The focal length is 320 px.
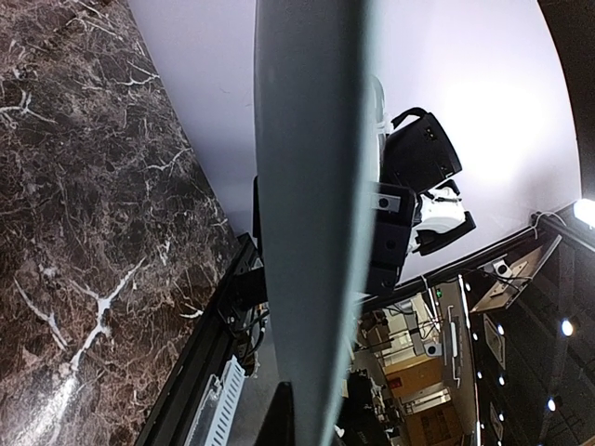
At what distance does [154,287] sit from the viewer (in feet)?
1.181

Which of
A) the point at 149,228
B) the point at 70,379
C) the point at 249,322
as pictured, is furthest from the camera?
the point at 249,322

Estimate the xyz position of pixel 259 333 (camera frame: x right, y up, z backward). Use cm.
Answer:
(-5.5, -20.1, -56.6)

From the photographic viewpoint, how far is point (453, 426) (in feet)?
13.969

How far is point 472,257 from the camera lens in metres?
0.723

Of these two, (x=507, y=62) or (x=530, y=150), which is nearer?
(x=507, y=62)

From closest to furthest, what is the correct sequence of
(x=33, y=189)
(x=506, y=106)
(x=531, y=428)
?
(x=33, y=189) < (x=506, y=106) < (x=531, y=428)

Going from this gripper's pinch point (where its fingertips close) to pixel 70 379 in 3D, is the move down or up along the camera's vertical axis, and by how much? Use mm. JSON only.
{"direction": "down", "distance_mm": 73}

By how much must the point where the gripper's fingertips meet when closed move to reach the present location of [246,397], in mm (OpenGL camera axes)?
(-69, -213, -349)

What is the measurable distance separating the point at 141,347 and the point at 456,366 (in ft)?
2.060

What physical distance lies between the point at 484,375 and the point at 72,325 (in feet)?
22.710

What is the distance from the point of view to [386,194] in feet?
0.613

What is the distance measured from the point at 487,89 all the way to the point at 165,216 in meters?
0.730

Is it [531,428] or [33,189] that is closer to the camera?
[33,189]

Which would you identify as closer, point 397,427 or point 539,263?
point 539,263

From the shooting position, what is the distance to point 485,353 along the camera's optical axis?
508.1cm

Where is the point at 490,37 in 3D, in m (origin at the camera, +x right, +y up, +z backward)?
(0.473, 0.440, -0.560)

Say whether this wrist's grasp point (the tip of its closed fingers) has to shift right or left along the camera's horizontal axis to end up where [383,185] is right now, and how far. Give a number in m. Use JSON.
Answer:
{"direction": "right", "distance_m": 0.054}

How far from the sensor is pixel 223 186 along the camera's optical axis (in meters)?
0.726

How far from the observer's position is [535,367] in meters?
3.340

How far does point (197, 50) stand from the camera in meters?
0.633

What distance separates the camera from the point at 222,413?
366 millimetres

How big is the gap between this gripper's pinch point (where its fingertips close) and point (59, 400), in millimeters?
217

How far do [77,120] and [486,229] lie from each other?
86.4 cm

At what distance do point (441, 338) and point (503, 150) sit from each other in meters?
0.518

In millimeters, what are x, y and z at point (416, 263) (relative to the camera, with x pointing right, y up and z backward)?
(313, -97, -748)
